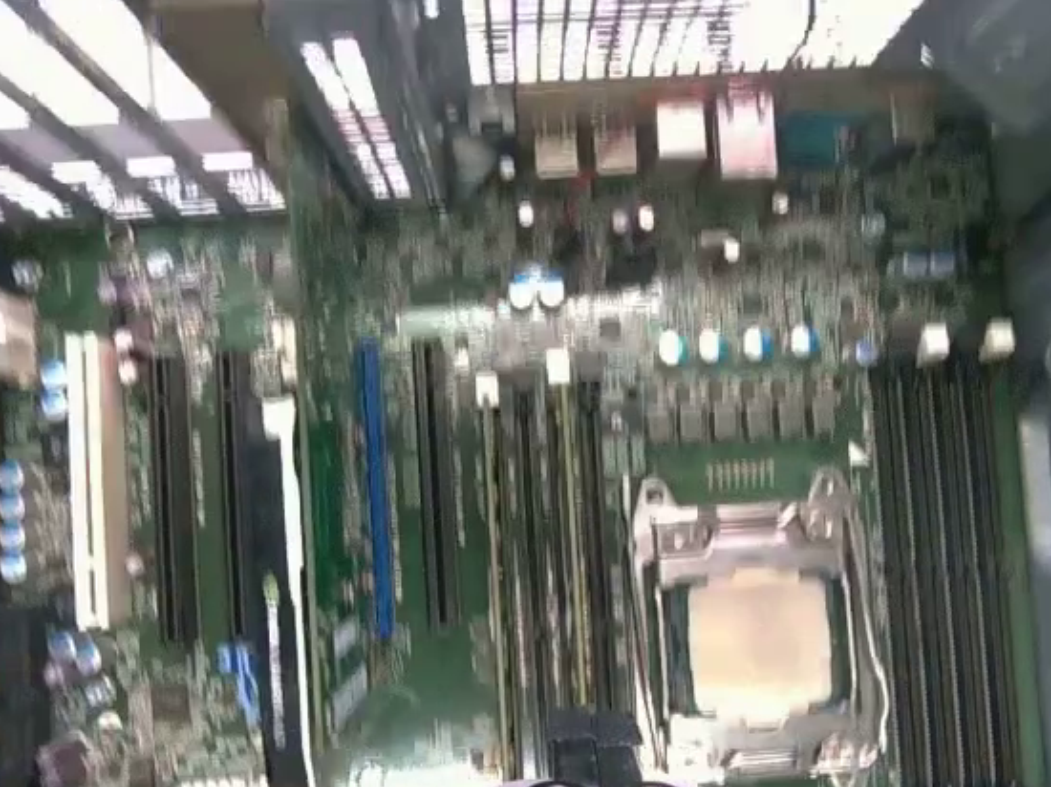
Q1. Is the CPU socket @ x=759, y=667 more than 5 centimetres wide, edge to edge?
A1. Yes

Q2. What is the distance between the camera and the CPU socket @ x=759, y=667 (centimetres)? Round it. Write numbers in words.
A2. Twenty-three centimetres

